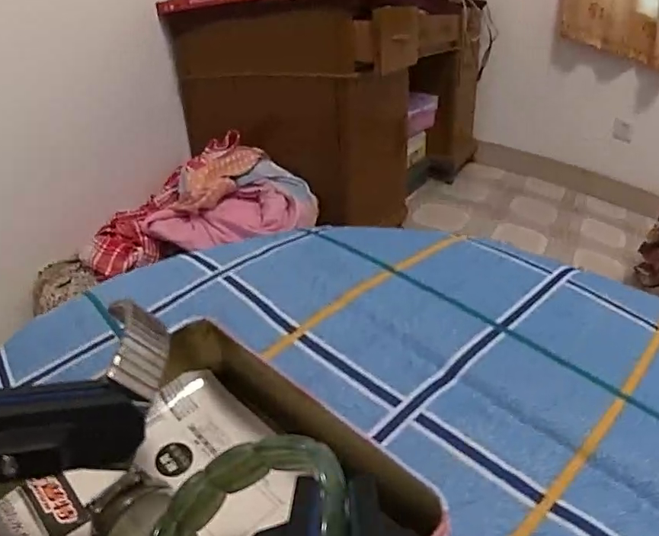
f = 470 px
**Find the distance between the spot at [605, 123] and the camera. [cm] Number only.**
172.1

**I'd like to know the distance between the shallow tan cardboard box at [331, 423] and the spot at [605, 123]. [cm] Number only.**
208.9

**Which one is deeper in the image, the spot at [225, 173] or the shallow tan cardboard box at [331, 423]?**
spot at [225, 173]

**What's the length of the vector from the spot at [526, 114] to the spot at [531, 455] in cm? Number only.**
207.2

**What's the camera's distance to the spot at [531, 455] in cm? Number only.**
18.3

